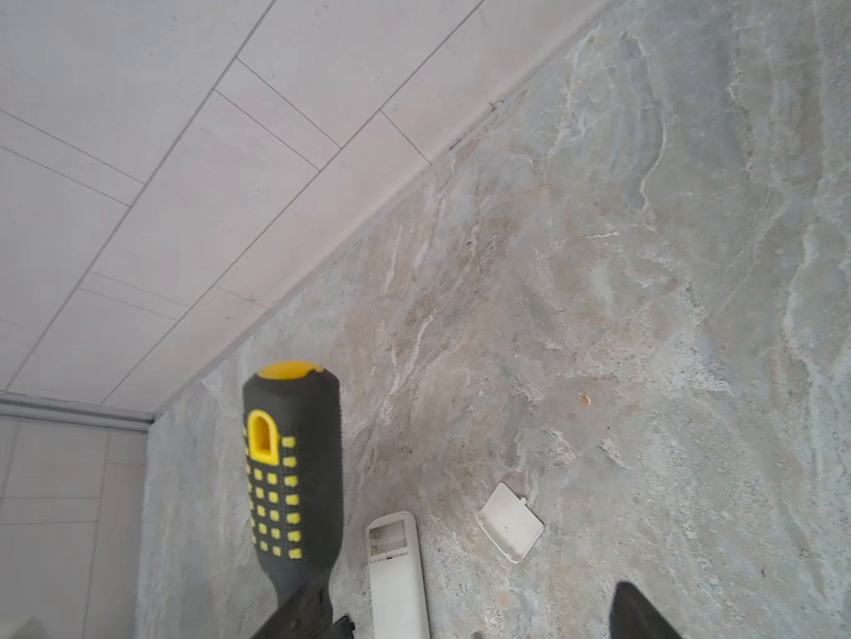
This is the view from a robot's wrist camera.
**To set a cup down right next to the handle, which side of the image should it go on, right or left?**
left

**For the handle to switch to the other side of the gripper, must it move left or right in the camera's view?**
right

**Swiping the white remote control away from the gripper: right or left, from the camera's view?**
left

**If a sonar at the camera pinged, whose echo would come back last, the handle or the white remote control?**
the white remote control

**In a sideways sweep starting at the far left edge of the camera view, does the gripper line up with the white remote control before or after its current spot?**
before

